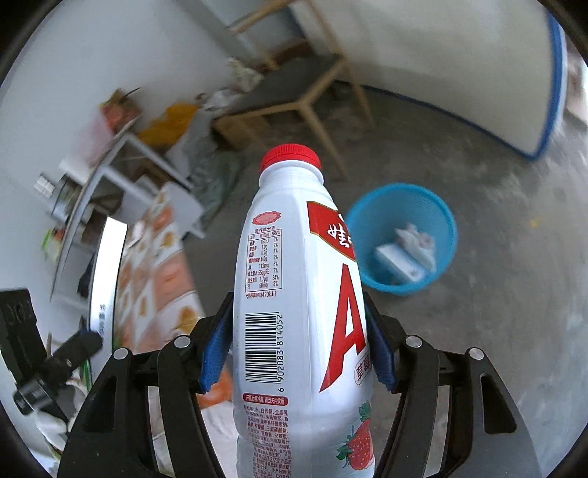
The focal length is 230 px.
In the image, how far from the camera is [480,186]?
1.837 ft

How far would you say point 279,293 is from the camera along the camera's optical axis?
0.088 m

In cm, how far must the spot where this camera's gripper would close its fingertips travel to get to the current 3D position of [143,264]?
45.0

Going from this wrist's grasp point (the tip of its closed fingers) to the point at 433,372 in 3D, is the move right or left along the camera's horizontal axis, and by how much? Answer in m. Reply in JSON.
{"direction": "right", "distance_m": 0.044}

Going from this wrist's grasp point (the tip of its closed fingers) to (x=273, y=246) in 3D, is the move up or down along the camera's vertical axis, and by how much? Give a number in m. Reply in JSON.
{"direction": "up", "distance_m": 0.034}

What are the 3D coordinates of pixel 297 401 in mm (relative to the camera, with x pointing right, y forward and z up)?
(-1, 68, -59)

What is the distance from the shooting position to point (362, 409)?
0.246 feet

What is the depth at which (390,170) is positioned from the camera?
0.769 metres

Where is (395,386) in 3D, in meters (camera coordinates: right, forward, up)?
(0.033, 0.062, -0.051)

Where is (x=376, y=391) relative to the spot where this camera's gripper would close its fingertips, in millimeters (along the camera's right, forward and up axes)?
(208, 362, -374)

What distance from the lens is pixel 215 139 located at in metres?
1.278

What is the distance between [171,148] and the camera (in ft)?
4.458

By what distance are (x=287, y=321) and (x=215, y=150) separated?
1463 mm

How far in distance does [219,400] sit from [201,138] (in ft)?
4.373

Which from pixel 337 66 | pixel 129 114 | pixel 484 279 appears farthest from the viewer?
pixel 129 114

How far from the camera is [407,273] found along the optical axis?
493 mm

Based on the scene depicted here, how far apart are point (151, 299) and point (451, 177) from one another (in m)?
0.907

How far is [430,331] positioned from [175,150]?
1.766 metres

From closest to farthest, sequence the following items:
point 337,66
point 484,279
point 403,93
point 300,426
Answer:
1. point 300,426
2. point 484,279
3. point 337,66
4. point 403,93

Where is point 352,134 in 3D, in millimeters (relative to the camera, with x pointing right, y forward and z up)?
(248, 960, 504)

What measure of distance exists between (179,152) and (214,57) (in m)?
0.918

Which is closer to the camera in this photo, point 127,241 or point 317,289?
point 317,289

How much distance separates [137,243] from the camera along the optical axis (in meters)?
0.495

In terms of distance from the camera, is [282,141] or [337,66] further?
[282,141]

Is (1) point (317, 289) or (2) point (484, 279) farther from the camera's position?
(2) point (484, 279)

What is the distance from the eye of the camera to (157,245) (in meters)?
0.415

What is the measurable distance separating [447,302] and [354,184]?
0.538m
